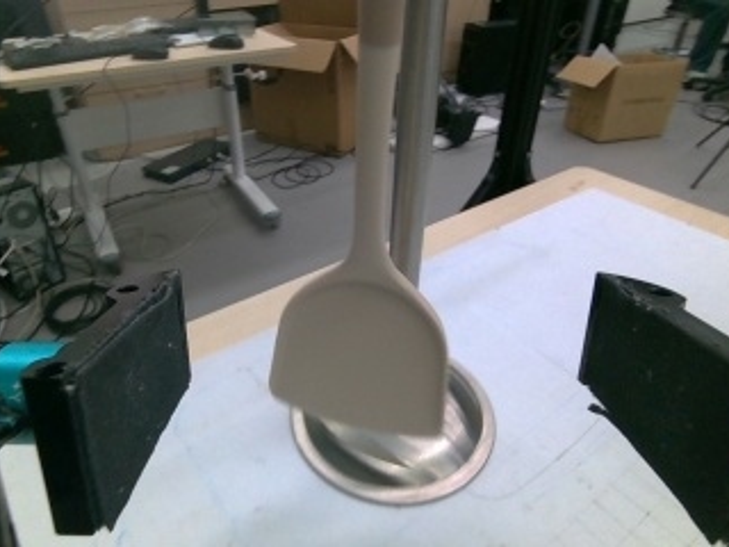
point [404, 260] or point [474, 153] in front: Point [404, 260].
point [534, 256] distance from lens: 0.55 metres.
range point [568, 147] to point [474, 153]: 0.52 metres.
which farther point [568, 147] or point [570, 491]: Point [568, 147].
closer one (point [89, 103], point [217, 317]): Point [217, 317].
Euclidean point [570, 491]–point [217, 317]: 0.33 metres.
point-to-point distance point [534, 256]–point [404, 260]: 0.30 metres.
